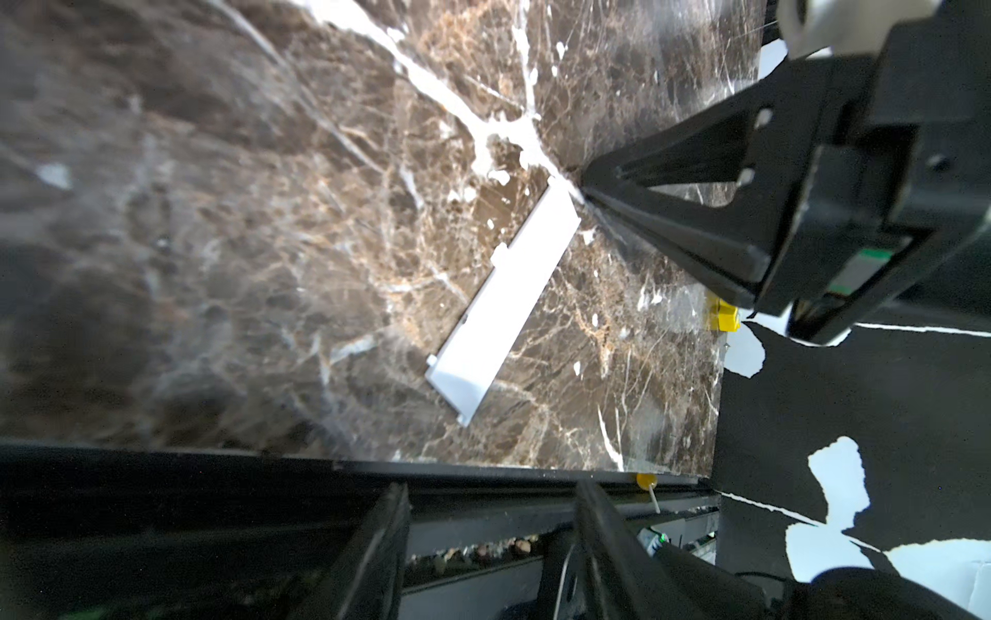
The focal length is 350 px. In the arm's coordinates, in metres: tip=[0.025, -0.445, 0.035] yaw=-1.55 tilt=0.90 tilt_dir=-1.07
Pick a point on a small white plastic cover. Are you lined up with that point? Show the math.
Small white plastic cover: at (473, 354)
Going straight down, the gripper lands at: (438, 469)
Offset right in the picture ≈ 0.017 m
Offset up in the picture ≈ 0.032 m
Picture right, in the arm's axes = (cos(yaw), sin(yaw)) = (cos(-1.55), sin(-1.55)) = (0.021, -1.000)
Picture up, in the arm's axes = (-sin(yaw), cos(yaw)) = (1.000, 0.021)
Move = offset right × picture right + offset up × picture up = 0.017 × (0.021, -1.000) + 0.032 × (1.000, 0.021) = (0.032, -0.016) m
New position = tip + move = (0.025, -0.445) + (0.032, -0.016) = (0.057, -0.461) m
Distance to move = √(0.032² + (-0.016)²) = 0.036 m
Lined up (within 0.02 m)? 0.036 ≥ 0.02, so no
